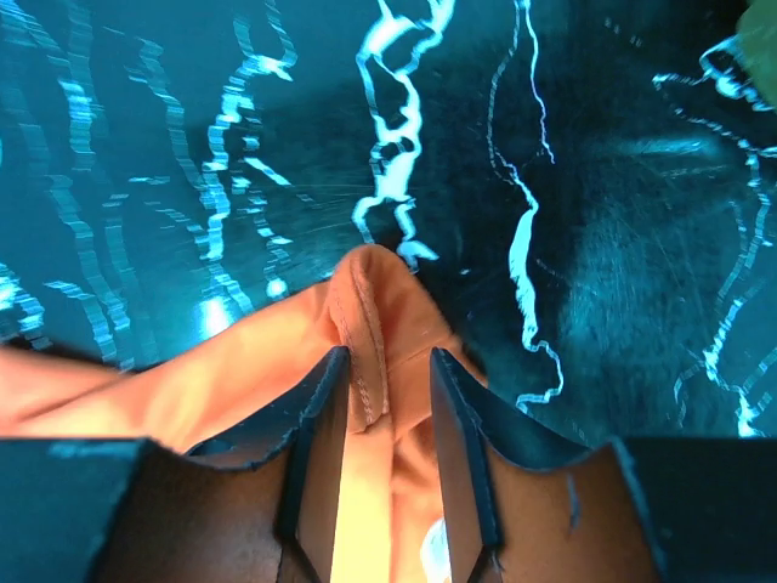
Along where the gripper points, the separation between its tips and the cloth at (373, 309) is 2 centimetres.
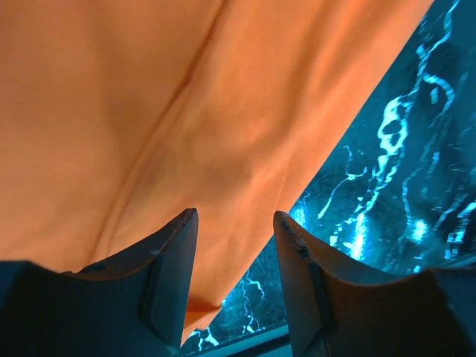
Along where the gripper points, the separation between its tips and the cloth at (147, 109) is 4 centimetres.
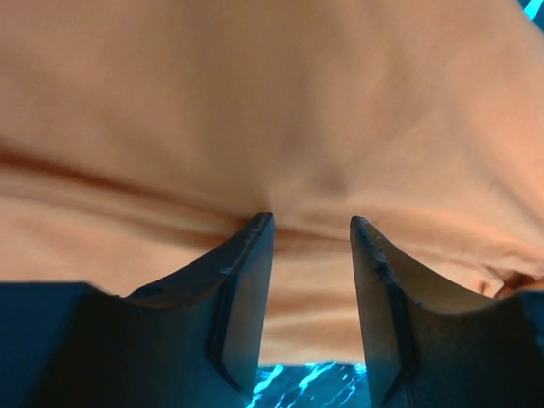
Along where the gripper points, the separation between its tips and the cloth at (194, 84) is 2 centimetres.
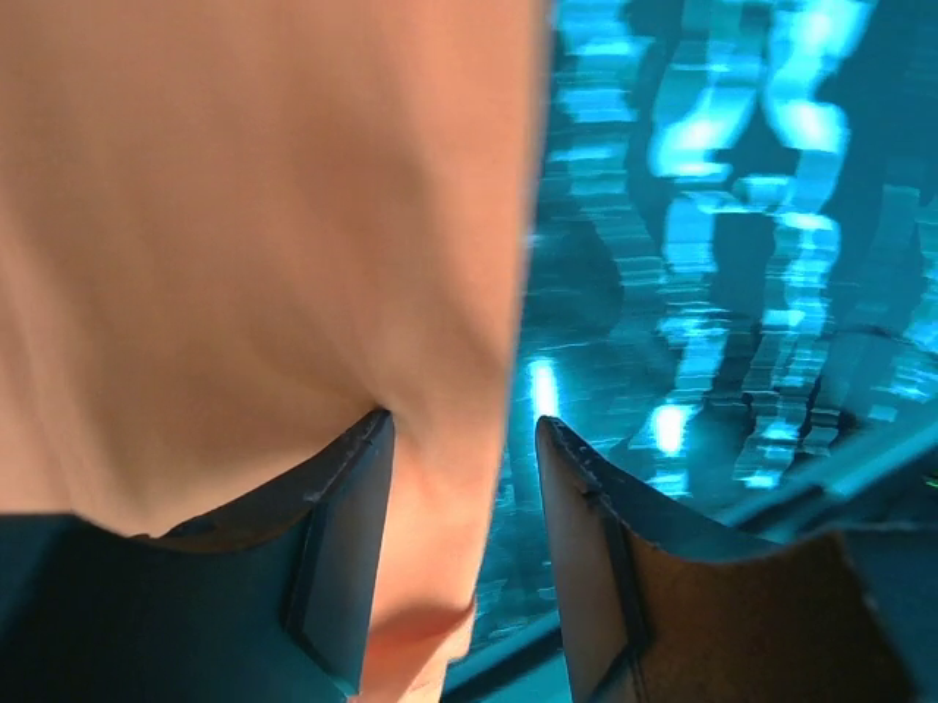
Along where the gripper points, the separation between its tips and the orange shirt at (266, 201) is 2 centimetres.
